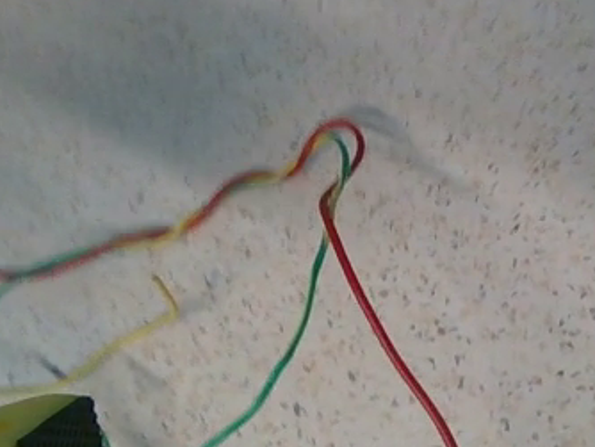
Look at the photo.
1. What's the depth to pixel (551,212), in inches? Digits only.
10.3
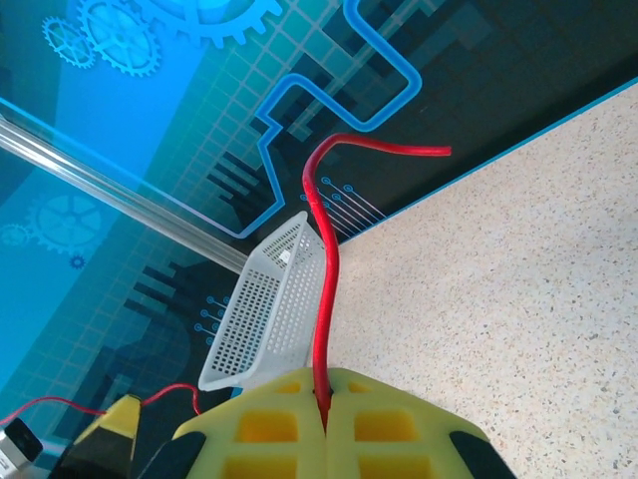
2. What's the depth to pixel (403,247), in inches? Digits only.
24.7
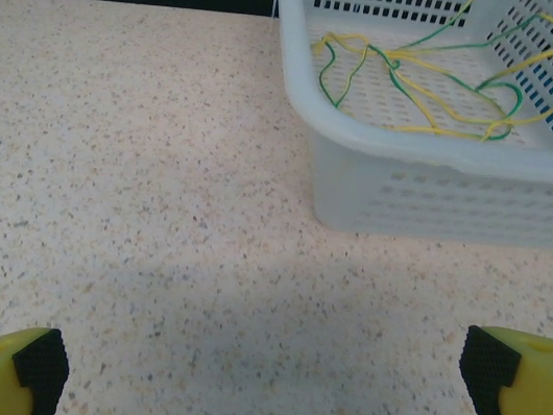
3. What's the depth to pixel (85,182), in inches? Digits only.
9.7
